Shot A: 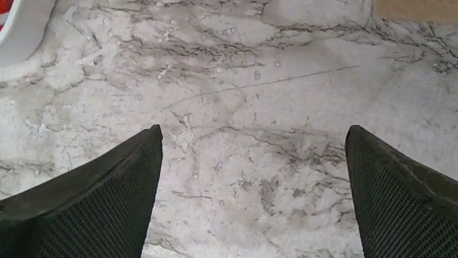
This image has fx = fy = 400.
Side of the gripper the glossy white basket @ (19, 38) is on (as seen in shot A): left
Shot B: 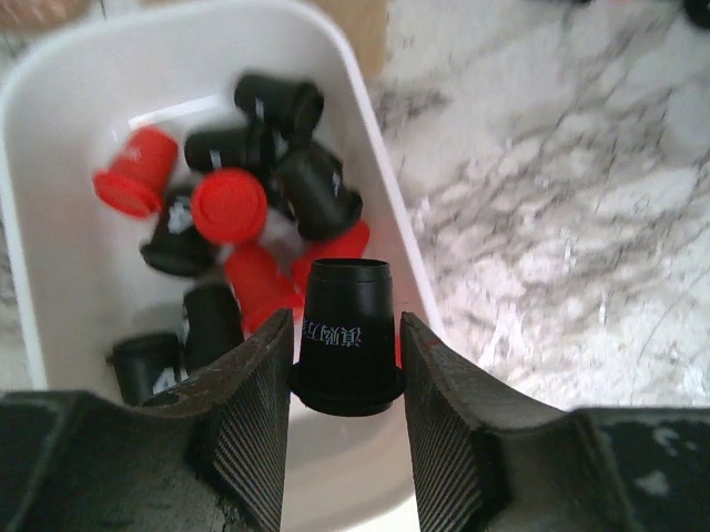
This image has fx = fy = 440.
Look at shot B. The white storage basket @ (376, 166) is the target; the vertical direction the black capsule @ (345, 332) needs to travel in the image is up.
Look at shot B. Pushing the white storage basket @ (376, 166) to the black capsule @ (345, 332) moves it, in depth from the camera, closer
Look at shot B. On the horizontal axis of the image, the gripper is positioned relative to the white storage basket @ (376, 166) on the left.
